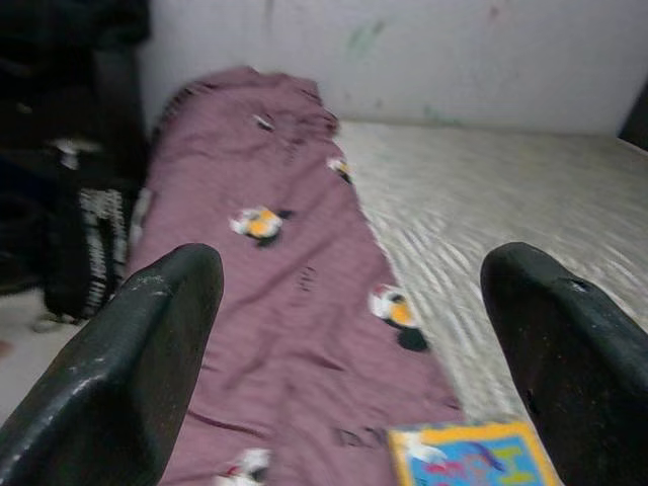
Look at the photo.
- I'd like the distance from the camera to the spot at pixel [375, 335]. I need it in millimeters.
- 573 mm
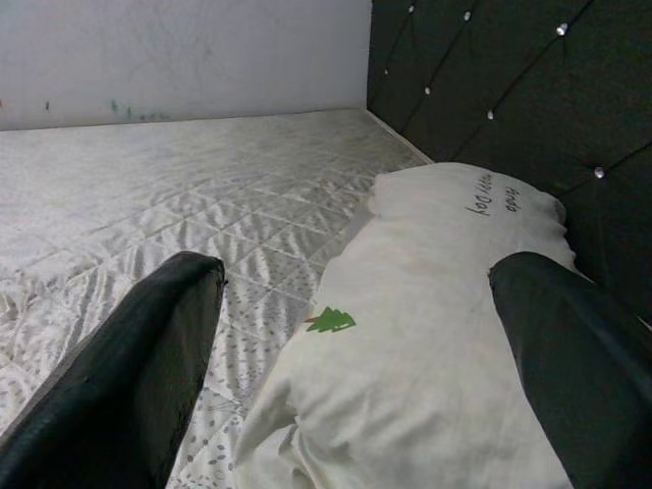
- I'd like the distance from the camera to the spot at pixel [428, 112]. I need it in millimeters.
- 1076 mm
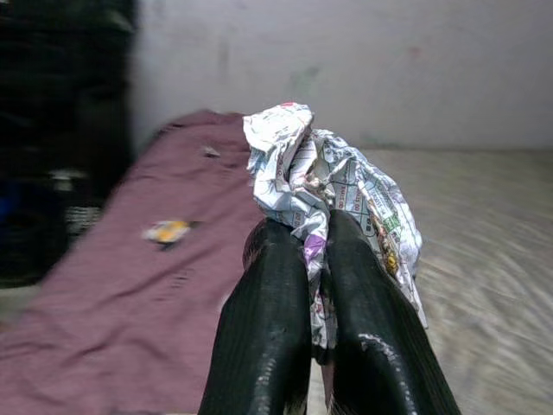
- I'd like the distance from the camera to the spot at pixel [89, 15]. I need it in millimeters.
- 1042 mm
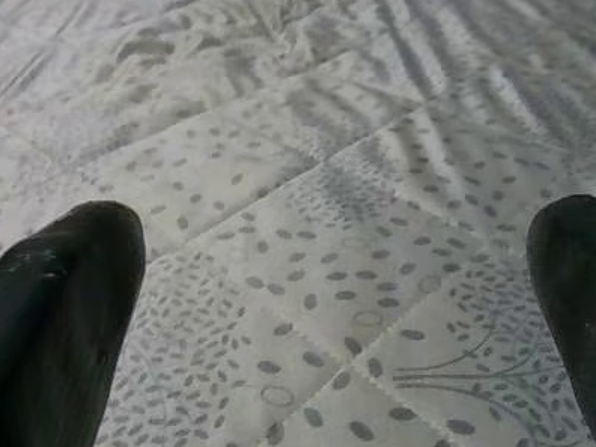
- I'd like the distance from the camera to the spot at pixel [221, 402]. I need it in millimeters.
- 218 mm
